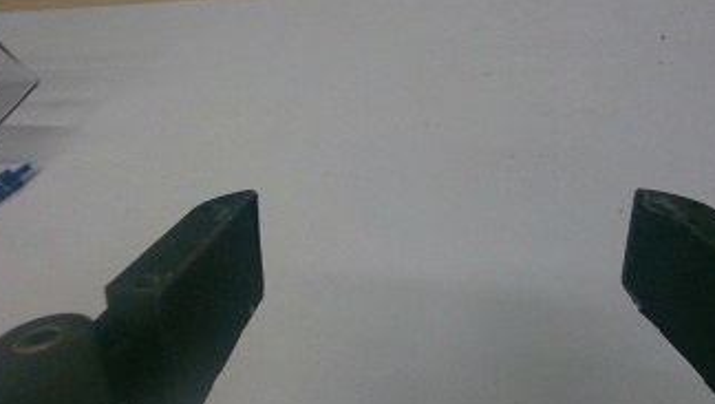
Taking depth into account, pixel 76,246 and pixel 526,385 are 23.0 centimetres apart.
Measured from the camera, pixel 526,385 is 16.1 centimetres away.
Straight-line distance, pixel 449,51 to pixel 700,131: 14.6 centimetres.
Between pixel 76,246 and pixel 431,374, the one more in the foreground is pixel 431,374.
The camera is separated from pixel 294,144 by 27.2 centimetres.
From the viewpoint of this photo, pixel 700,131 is 20.8 centimetres away.
